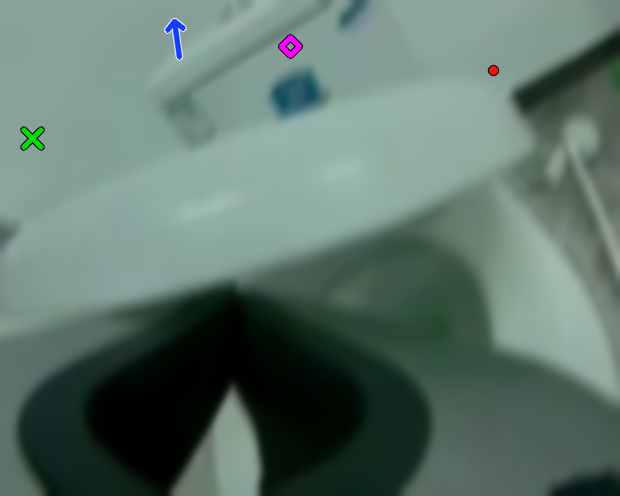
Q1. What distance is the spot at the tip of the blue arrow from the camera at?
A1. ~24 in

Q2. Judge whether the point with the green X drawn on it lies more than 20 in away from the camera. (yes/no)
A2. yes

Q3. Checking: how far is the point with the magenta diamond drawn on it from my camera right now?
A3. ~14 in

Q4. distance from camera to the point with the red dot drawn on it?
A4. ~32 in

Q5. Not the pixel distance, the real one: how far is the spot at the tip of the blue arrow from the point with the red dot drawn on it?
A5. ~34 in

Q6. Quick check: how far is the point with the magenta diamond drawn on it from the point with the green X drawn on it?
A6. ~38 in

